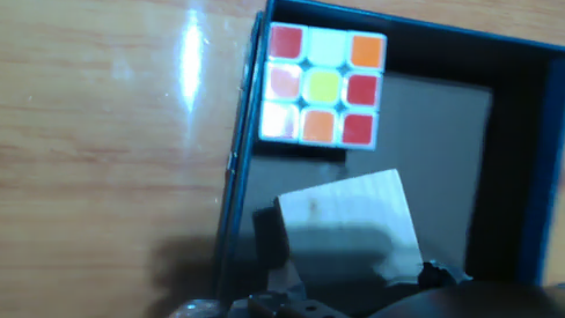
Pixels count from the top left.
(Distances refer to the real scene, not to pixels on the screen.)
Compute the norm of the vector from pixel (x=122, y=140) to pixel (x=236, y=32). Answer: I'd say 3.5 in.
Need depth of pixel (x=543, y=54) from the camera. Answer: Depth: 10.0 in.
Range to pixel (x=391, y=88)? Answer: The camera is 12.2 in from pixel (x=391, y=88).
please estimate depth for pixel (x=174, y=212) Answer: Maybe 11.6 in.
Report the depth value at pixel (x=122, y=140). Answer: It's about 11.4 in away.
